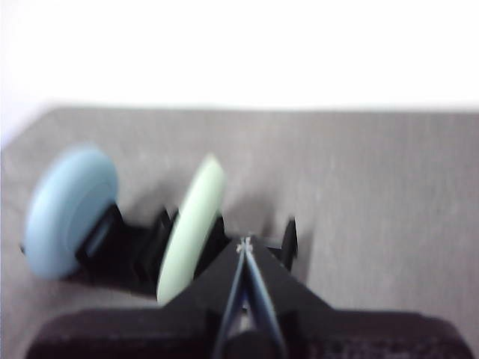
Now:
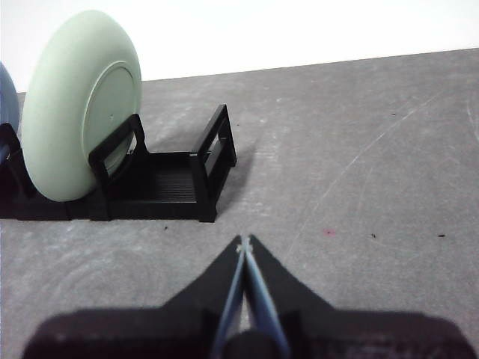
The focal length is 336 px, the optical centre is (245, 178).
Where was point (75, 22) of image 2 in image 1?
[194, 200]
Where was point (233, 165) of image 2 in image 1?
[295, 256]
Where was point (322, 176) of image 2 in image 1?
[371, 285]
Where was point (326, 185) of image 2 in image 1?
[374, 298]
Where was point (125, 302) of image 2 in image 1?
out of view
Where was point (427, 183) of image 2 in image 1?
[456, 311]
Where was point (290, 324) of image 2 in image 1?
on the gripper
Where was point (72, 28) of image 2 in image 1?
[193, 207]
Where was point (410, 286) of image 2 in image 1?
out of view
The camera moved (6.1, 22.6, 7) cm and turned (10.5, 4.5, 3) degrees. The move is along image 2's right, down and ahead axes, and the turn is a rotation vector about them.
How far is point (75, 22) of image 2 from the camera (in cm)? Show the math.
Same point in image 1: (194, 200)
Lens distortion: small
Without the rotation = (194, 200) rotated by (-10.5, -4.5, -3) degrees = (168, 268)
Shift in y = 268 - 22 = 246 px
Pixels from centre = 268 - 178 = 90 px
Depth = (focal length * move down - pixels from centre * move ahead) / shift = (336 * 22.6 - 90 * 7) / 246 = (7593.6 - 630) / 246 = 6963.6 / 246 = 28.3 cm
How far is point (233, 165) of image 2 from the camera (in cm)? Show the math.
Same point in image 1: (295, 256)
Lens distortion: small
Without the rotation = (295, 256) rotated by (-10.5, -4.5, -3) degrees = (276, 321)
Shift in y = 321 - 165 = 156 px
Pixels from centre = 321 - 178 = 143 px
Depth = (focal length * move down - pixels from centre * move ahead) / shift = (336 * 22.6 - 143 * 7) / 156 = (7593.6 - 1001) / 156 = 6592.6 / 156 = 42.3 cm
